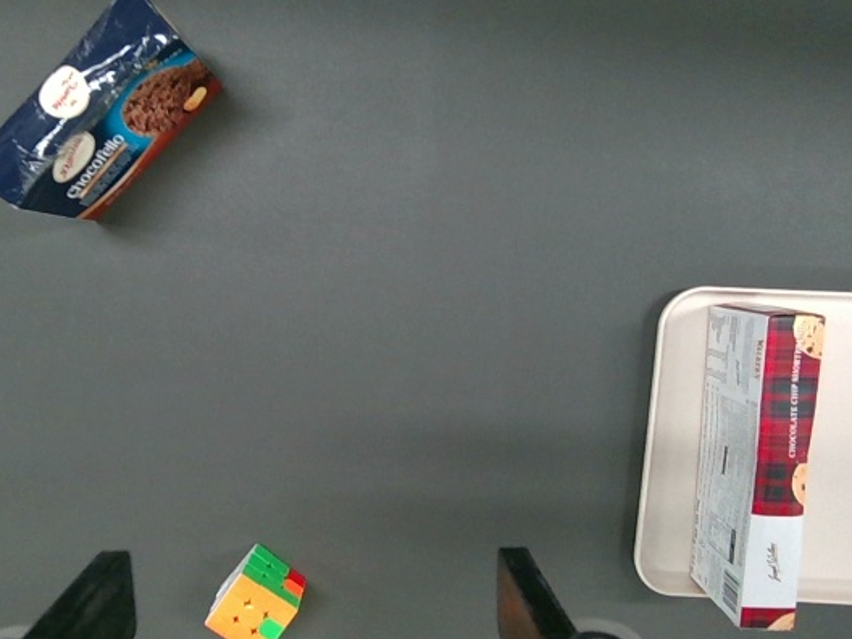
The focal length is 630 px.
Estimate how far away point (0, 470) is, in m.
0.546
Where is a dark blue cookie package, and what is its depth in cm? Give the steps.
Pixel: (91, 125)
Edge pixels: (17, 207), (177, 33)
Size in the image = sqrt((177 - 17)^2 + (207 - 33)^2) = 236 px
Real size ≈ 15.3 cm
Depth = focal length * real size / size in the image = 630 * 15.3 / 236 = 40.8 cm
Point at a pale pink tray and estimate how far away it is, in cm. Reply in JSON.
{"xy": [668, 439], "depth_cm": 53.1}
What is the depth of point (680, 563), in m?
0.546
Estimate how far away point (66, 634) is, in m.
0.116
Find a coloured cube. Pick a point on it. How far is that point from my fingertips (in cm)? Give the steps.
Where the fingertips would meet: pixel (309, 551), depth ≈ 16.3 cm
Coloured cube: pixel (255, 602), depth ≈ 50.0 cm
Ahead = object depth - fingertip depth = 50.0 - 16.3 = 33.7 cm
Right of the fingertips ≈ -6.9 cm
Down from the fingertips ≈ 15.0 cm
Total distance = sqrt(ahead^2 + right^2 + down^2) = sqrt(33.7^2 + (-6.9)^2 + 15.0^2) = 37.5 cm
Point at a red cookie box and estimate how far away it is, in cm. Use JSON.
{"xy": [757, 463], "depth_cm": 44.6}
